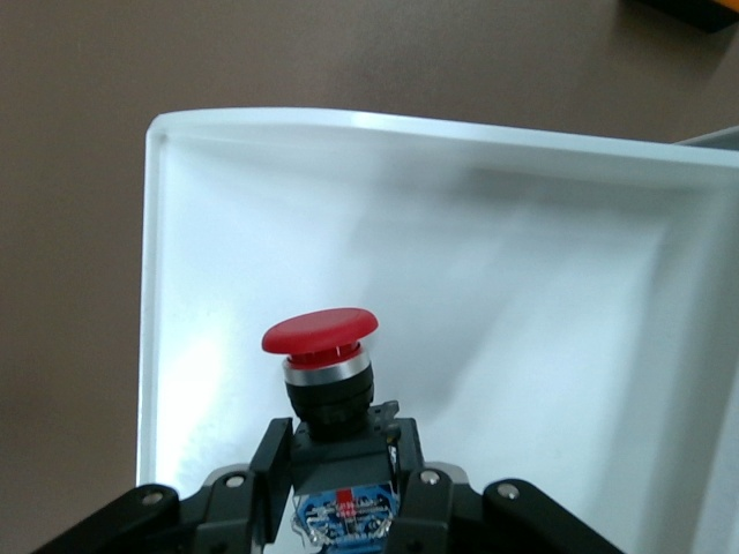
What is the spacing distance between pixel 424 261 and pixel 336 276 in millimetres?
34

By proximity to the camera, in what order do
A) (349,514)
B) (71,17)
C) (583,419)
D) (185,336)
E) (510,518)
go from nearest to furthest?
1. (510,518)
2. (349,514)
3. (185,336)
4. (583,419)
5. (71,17)

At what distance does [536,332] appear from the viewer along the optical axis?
7.15 inches

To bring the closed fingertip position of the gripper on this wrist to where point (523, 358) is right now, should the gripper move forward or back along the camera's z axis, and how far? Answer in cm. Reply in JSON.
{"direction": "forward", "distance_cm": 2.2}

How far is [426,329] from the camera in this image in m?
0.18

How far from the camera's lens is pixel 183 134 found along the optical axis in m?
0.16

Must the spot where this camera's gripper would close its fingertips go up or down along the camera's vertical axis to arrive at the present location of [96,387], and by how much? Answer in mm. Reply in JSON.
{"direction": "down", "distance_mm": 28}

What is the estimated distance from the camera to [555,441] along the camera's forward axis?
21.2 centimetres

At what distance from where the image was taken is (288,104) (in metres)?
0.33

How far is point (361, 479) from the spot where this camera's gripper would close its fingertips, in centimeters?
2.4

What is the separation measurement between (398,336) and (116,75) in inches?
11.81

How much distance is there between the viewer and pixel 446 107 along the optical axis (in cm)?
32.9

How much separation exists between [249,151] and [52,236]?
0.887ft

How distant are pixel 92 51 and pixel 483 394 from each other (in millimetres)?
355

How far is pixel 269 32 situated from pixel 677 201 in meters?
0.28

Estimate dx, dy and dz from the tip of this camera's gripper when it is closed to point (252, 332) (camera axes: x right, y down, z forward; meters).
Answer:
(-0.034, -0.039, 0.004)

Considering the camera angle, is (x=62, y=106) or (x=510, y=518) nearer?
(x=510, y=518)

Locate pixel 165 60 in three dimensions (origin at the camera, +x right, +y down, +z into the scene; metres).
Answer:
(-0.151, -0.159, 0.323)

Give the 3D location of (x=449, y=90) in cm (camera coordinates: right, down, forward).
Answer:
(5.7, -13.8, 32.7)

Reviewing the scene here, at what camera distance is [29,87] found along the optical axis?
325mm

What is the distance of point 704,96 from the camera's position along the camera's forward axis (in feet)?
1.06

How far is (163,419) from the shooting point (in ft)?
0.56

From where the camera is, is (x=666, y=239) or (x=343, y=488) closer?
(x=343, y=488)

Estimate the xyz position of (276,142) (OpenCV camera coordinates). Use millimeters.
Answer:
(-34, -49, 159)

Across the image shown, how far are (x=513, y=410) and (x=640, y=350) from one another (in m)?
0.09

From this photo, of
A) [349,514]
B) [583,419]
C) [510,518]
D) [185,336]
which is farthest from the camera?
[583,419]

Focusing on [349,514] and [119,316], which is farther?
[119,316]
